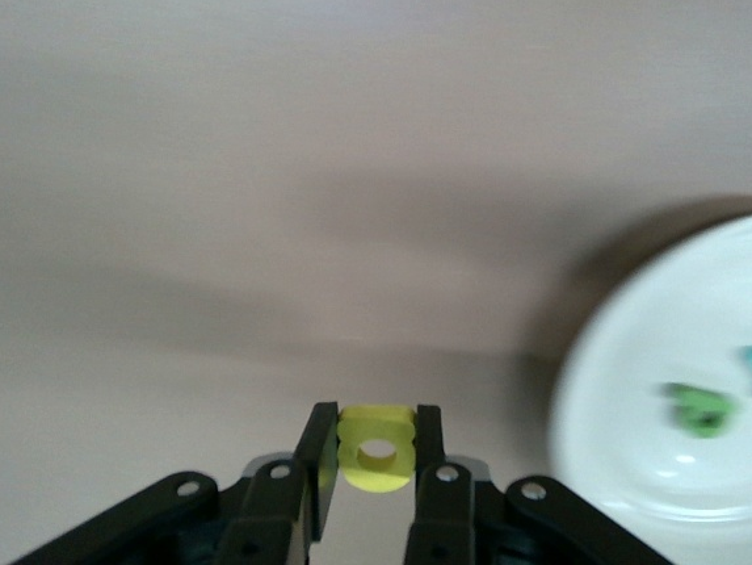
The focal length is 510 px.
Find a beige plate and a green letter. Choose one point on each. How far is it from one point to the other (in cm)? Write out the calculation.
Beige plate: pixel (646, 460), depth ~ 26.0 cm
Green letter: pixel (701, 410), depth ~ 24.5 cm
Difference in the image plane ~ 3.6 cm
Depth difference = 26.0 - 24.5 = 1.5 cm
Total distance = sqrt(difference in the image plane**2 + depth difference**2) = sqrt(3.6**2 + 1.5**2) = 3.9 cm
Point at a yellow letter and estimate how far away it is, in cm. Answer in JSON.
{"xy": [376, 448], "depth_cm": 15.7}
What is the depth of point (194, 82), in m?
0.203
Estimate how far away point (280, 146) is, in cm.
21.1
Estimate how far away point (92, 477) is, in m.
0.260
